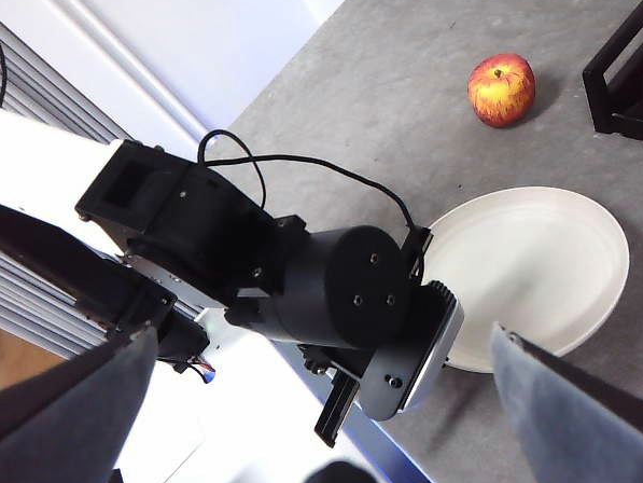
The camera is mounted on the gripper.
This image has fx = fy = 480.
Query: Which one is more in the foreground, the apple at pixel (503, 88) or the plate at pixel (542, 266)?
Result: the plate
Query: Camera distance of pixel (94, 230)? Measure in cm.
Result: 26.2 centimetres
Query: Out of pixel (621, 95) and pixel (227, 184), which one is the farther away?
Result: pixel (621, 95)
Query: How far away does pixel (461, 452) sit from the point where this was shot? Measure in cm.
Result: 39.2 centimetres
Query: How do pixel (78, 207) and pixel (542, 415) compare, which is closer to the camera?
Result: pixel (542, 415)
